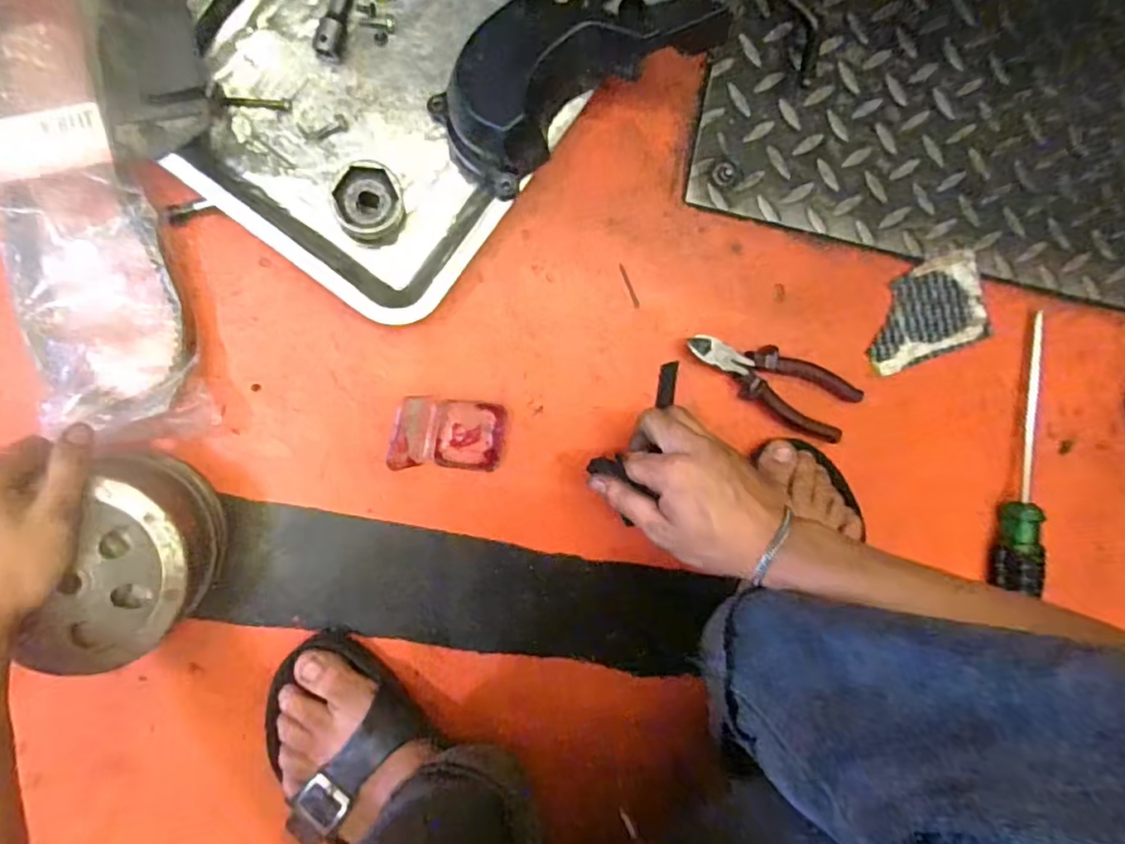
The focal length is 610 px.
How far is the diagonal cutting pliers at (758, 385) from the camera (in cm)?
50.8
